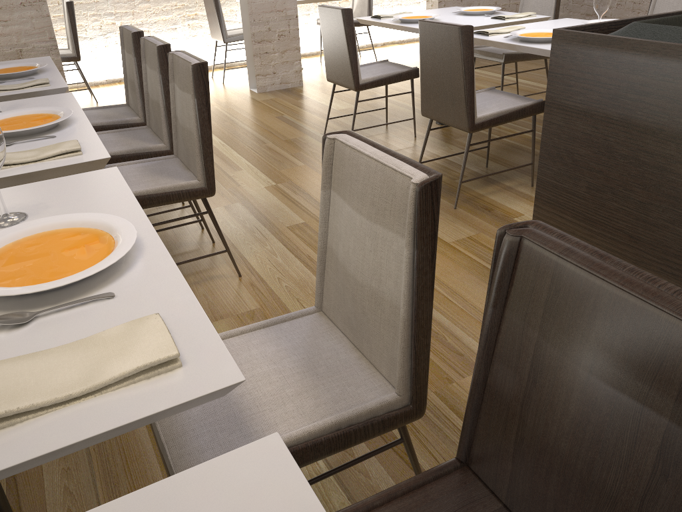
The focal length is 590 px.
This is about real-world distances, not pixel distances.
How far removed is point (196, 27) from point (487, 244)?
5.09 metres

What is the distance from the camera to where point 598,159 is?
6.38 ft

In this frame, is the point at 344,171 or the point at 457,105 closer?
the point at 344,171

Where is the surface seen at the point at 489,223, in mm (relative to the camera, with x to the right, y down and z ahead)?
(730, -41, 2906)

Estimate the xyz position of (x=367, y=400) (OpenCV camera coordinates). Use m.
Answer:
(0.05, 0.34, 1.17)

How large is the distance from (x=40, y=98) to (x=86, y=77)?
428 centimetres

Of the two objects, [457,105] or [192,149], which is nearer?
[192,149]

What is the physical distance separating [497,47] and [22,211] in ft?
8.52

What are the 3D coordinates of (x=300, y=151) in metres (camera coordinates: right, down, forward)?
(-0.28, -0.54, 4.02)

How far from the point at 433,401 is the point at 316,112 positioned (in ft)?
11.5

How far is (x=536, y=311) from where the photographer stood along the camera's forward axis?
2.67 ft

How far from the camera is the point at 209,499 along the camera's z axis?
2.03 feet

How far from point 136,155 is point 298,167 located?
1.25 meters

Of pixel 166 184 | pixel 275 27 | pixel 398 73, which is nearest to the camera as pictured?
pixel 166 184

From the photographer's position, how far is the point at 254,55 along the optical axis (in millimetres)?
5521

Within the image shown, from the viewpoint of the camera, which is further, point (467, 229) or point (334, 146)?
point (467, 229)

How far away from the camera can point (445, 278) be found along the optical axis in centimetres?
246

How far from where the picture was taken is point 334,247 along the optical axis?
4.43ft

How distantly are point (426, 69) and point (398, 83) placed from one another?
2.79m

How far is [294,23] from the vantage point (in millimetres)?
5584

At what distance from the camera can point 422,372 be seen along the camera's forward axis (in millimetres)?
1159

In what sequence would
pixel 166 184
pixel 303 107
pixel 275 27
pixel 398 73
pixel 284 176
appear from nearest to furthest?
1. pixel 166 184
2. pixel 284 176
3. pixel 398 73
4. pixel 303 107
5. pixel 275 27

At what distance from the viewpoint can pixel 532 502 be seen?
88 centimetres
